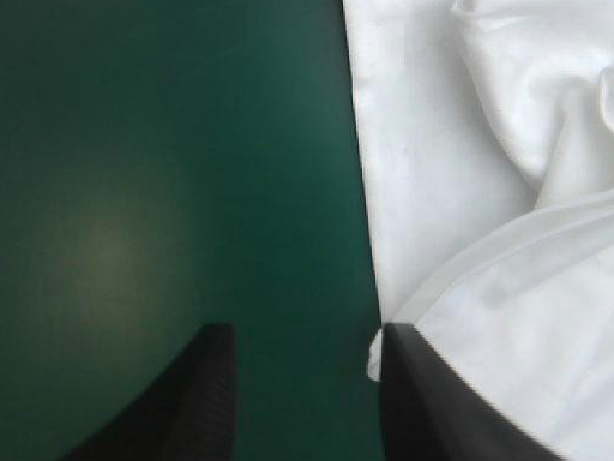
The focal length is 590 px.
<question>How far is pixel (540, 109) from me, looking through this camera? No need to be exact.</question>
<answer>About 22 cm from the camera.</answer>
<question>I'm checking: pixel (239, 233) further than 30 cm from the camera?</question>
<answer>No</answer>
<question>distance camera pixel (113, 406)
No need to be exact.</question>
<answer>About 26 cm from the camera.</answer>
